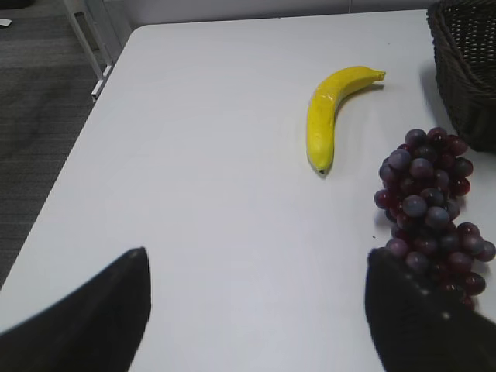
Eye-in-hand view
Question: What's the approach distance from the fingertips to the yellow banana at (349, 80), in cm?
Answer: Roughly 38.3 centimeters

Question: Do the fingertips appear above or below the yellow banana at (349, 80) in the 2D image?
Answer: Below

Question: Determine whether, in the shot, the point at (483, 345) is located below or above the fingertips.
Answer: Below

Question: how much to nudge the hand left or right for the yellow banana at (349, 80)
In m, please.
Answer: Right by 0.118 meters

